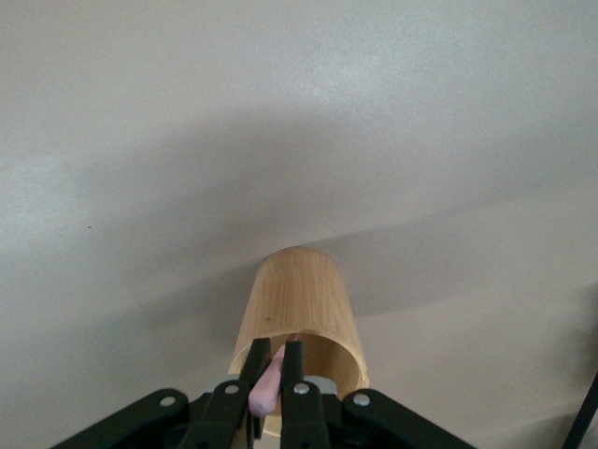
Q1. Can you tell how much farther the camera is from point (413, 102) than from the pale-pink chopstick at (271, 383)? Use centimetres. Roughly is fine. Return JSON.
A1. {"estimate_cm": 16}

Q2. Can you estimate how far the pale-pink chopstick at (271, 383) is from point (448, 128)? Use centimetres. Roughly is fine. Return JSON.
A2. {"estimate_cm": 24}

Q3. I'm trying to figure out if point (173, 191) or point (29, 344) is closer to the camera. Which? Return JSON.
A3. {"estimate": "point (173, 191)"}

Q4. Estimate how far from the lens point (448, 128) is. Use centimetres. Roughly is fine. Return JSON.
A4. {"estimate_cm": 28}

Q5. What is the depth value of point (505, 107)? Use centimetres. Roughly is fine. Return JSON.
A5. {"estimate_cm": 28}

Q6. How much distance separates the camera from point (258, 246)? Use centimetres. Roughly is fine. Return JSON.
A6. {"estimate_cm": 32}

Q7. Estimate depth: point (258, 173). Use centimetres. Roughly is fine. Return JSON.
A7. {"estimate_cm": 30}

